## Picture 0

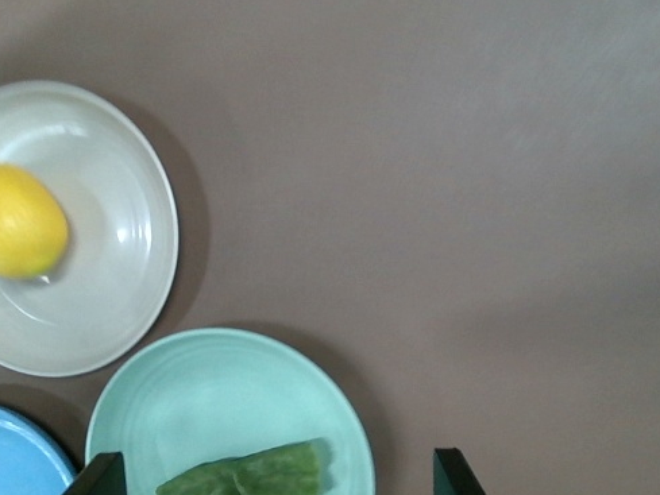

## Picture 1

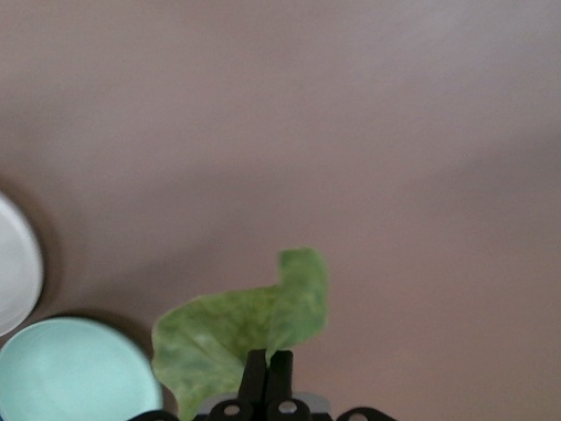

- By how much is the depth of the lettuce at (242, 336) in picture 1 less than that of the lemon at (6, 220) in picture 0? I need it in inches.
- 5.6in
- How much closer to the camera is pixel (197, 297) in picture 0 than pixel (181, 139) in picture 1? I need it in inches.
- 3.6in
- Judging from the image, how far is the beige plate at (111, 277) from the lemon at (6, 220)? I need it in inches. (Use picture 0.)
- ~2.9in
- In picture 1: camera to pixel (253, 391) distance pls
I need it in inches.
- ~5.0in
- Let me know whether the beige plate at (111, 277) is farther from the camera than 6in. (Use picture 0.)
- Yes
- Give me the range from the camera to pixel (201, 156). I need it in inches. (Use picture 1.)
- ~17.6in
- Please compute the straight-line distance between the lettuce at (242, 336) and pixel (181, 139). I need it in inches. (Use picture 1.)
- ~12.3in
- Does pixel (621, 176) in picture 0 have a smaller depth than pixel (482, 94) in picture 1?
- Yes
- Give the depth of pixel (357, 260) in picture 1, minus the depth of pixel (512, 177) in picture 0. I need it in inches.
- 5.4in
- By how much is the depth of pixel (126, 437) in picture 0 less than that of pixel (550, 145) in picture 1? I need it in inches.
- 2.6in
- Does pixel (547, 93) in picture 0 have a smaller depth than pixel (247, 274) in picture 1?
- Yes
